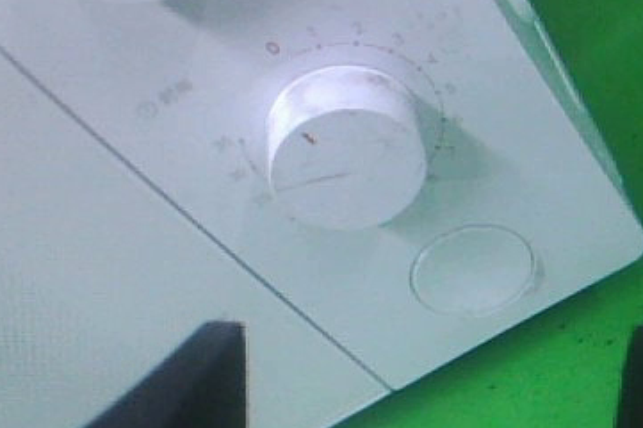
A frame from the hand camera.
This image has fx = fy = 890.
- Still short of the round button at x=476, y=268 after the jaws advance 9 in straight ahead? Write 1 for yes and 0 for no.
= 0
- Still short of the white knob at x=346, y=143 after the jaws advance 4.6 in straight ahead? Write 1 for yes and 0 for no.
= 0
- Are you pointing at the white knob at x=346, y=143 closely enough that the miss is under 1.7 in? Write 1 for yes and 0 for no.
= 1
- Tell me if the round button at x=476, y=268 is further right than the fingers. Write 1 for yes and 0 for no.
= 1
